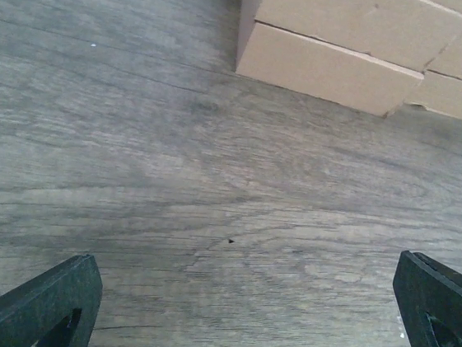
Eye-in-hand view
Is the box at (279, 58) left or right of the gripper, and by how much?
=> Right: 3.2 centimetres.
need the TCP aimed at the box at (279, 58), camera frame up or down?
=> Up.
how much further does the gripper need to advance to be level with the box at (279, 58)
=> 24.5 centimetres.
